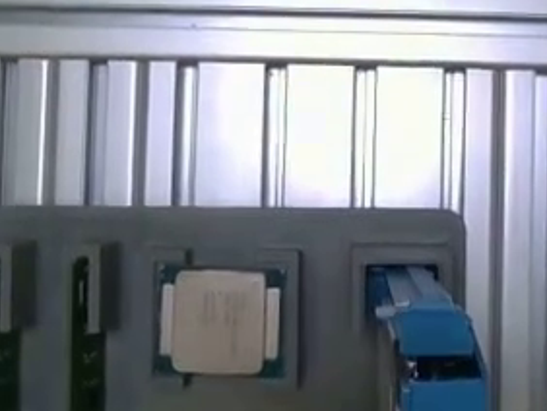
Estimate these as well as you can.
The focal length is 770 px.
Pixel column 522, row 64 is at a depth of 323 millimetres.
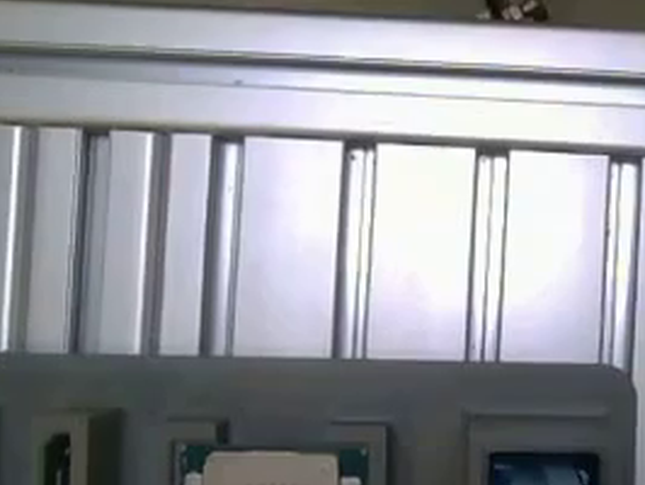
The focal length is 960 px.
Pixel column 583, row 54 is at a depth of 278 millimetres.
